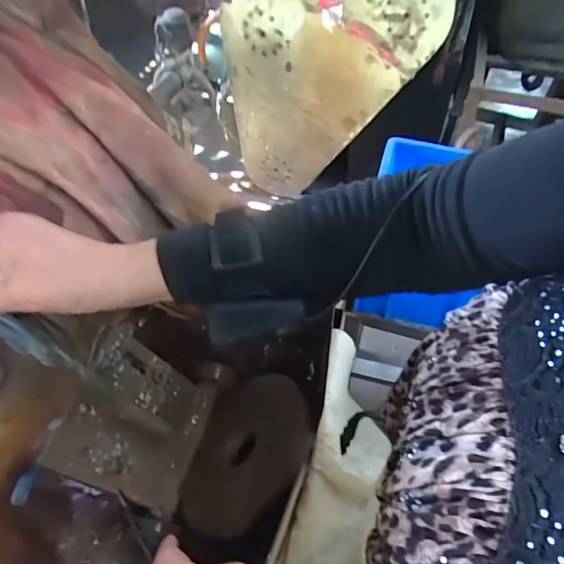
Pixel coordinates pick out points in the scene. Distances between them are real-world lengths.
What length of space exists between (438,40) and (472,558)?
50.85 inches

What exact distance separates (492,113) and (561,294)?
1885 millimetres

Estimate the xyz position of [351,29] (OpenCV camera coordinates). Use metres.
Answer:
(0.176, -0.614, 1.104)

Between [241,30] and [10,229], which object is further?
[241,30]

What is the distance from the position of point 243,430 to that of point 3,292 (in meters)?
0.34

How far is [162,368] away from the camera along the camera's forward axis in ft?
1.74

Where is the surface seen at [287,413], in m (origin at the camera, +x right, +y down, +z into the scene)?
(0.008, 0.155, 0.501)

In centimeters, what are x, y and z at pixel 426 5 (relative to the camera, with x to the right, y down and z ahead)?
(35.3, -66.0, 106.6)

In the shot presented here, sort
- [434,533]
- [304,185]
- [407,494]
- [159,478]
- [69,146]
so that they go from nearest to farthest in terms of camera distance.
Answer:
1. [434,533]
2. [407,494]
3. [69,146]
4. [159,478]
5. [304,185]

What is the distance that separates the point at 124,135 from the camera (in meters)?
0.48

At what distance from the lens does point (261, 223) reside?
31.3cm

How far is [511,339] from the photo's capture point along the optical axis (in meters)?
0.21

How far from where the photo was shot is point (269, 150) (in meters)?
1.51

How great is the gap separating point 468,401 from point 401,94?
49.68 inches

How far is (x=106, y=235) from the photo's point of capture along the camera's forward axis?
0.46 m

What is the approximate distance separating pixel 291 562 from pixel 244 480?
9.8 centimetres

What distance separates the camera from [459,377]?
22.0cm

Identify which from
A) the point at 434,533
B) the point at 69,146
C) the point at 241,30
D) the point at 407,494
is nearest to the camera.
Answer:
the point at 434,533

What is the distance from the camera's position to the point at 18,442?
0.38 m

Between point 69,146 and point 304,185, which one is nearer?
point 69,146

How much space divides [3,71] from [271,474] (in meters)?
0.46

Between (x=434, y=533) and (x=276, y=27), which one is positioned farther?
(x=276, y=27)

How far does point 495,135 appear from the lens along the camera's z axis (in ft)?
6.20
